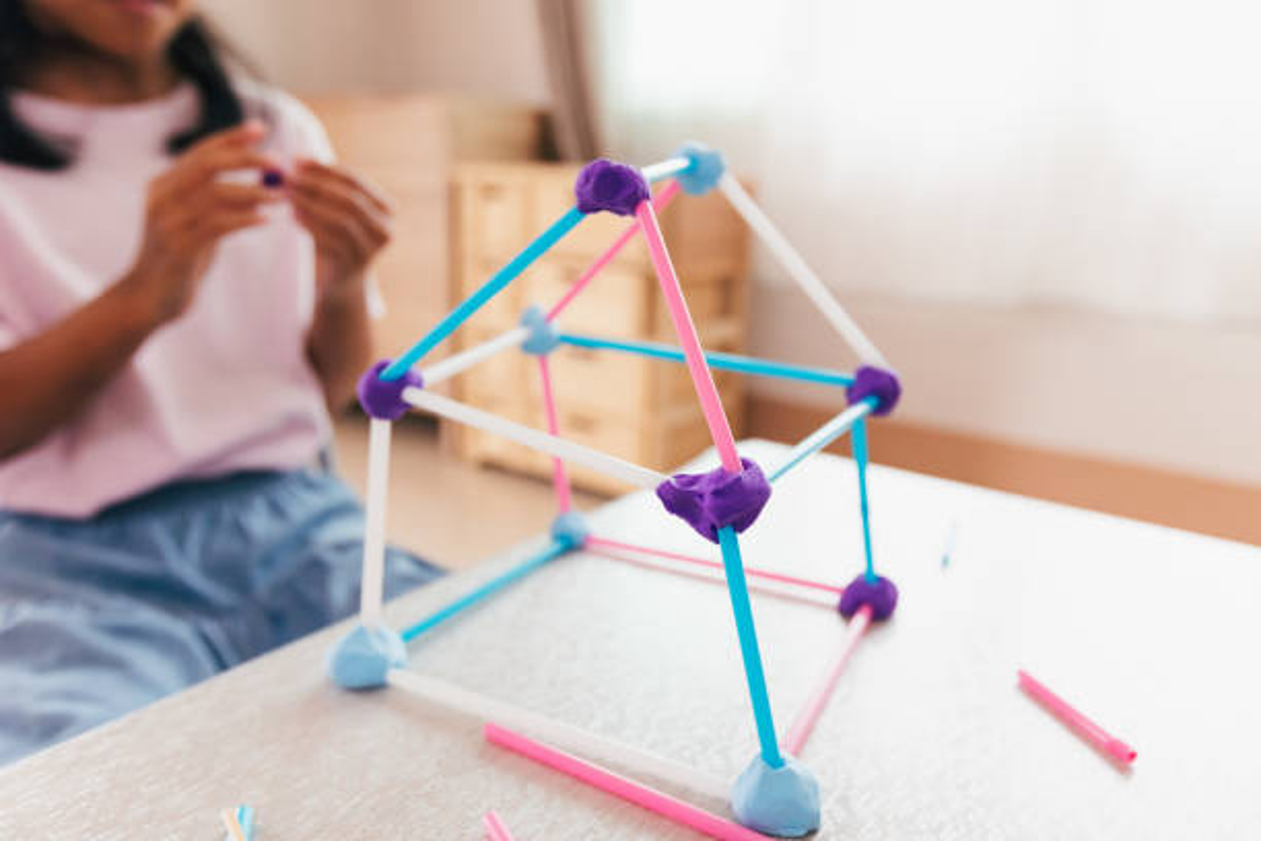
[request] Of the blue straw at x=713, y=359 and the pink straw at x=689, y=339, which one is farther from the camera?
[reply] The blue straw
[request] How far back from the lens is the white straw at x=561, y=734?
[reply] Approx. 36.5 cm
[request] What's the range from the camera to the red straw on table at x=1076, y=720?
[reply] Approx. 38.6 cm
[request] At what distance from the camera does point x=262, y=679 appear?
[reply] Approx. 39.7 cm
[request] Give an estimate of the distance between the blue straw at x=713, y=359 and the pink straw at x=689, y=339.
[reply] Approx. 12.7 cm
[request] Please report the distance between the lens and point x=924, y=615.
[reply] Approx. 46.0 cm
